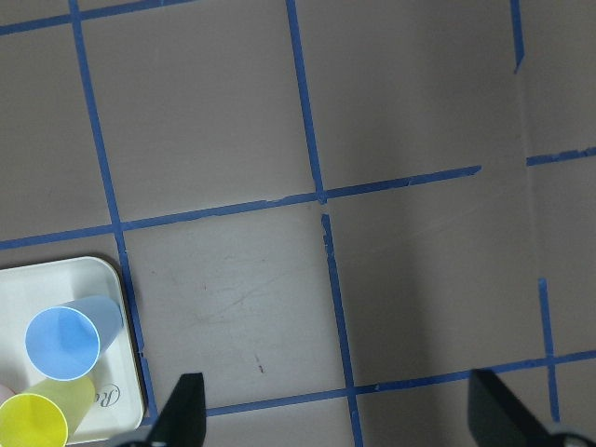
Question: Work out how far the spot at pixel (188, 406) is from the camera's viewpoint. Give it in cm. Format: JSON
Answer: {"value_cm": 12.6}

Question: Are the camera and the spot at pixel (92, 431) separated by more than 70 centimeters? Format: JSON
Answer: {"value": false}

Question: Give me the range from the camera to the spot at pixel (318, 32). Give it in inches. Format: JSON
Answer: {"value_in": 18.7}

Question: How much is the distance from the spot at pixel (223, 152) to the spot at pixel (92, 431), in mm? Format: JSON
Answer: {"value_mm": 375}

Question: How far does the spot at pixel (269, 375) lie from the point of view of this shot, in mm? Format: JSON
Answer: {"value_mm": 517}

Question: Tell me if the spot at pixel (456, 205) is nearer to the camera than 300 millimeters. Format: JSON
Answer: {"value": false}

